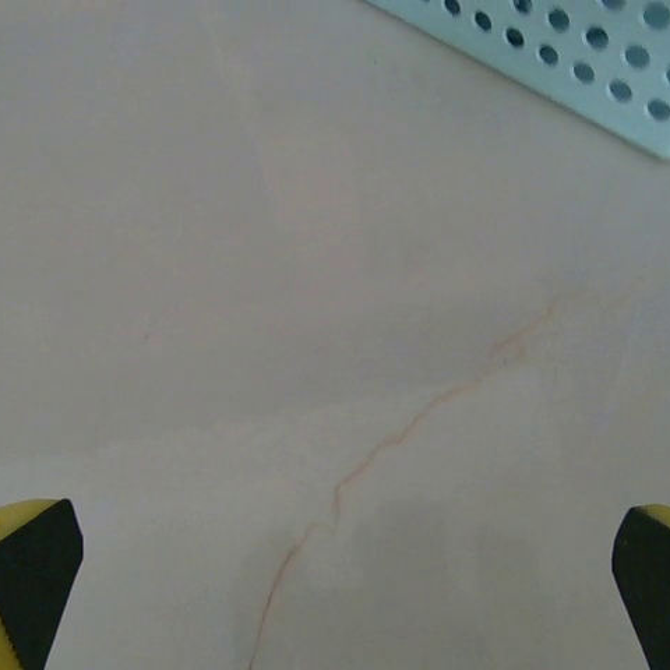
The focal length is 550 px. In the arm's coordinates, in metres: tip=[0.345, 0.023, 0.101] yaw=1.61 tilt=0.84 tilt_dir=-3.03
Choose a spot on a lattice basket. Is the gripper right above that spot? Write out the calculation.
Lattice basket: pixel (620, 63)
Spot straight below the gripper: (367, 539)
Offset right in the image ≈ 0.091 m
Offset up in the image ≈ 0.155 m
Image right, in the arm's axes = (cos(yaw), sin(yaw)) = (cos(1.61), sin(1.61)) = (-0.039, 0.999)
Image up, in the arm's axes = (-sin(yaw), cos(yaw)) = (-0.999, -0.039)
Move = offset right × image right + offset up × image up = 0.091 × (-0.039, 0.999) + 0.155 × (-0.999, -0.039) = (-0.158, 0.085) m
New position = tip + move = (0.345, 0.023) + (-0.158, 0.085) = (0.187, 0.108) m
Distance to move = √((-0.158)² + 0.085²) = 0.179 m
Lined up (within 0.02 m)? 0.179 ≥ 0.02, so no
